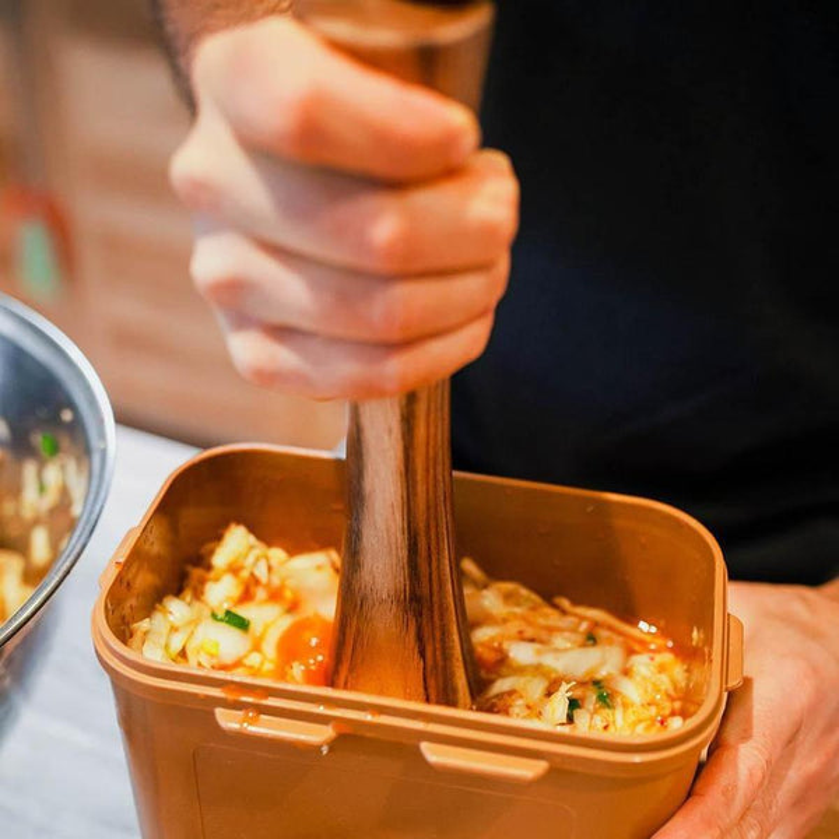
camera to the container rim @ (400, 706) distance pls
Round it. 0.44 m
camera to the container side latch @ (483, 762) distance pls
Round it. 0.44 m
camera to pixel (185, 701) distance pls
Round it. 0.45 m
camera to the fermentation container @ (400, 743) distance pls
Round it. 0.44 m
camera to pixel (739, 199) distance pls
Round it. 0.59 m
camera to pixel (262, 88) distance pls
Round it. 0.35 m
